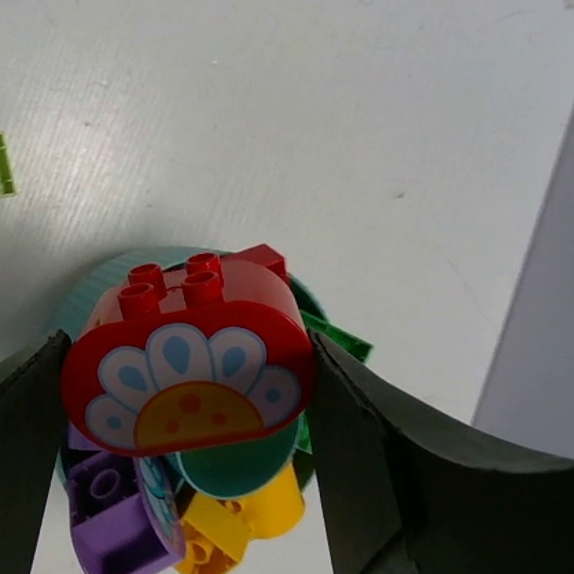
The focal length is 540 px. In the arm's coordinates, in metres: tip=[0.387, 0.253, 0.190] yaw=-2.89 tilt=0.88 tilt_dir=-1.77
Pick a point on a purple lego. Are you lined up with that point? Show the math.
Purple lego: at (125, 530)
Spot straight below the gripper: (187, 343)
Offset right in the image ≈ -0.001 m
Offset up in the image ≈ -0.084 m
Image right, in the arm's axes = (cos(yaw), sin(yaw)) = (cos(-2.89), sin(-2.89)) = (-0.969, -0.249)
Image up, in the arm's axes = (-sin(yaw), cos(yaw)) = (0.249, -0.969)
Move = offset right * image right + offset up * image up = -0.001 * (-0.969, -0.249) + (-0.084) * (0.249, -0.969) = (-0.020, 0.082) m
New position = tip + move = (0.387, 0.253) + (-0.020, 0.082) = (0.367, 0.335) m
Length of the move = sqrt((-0.020)^2 + 0.082^2) = 0.084 m
Lined up (within 0.02 m)? 0.084 >= 0.02, so no
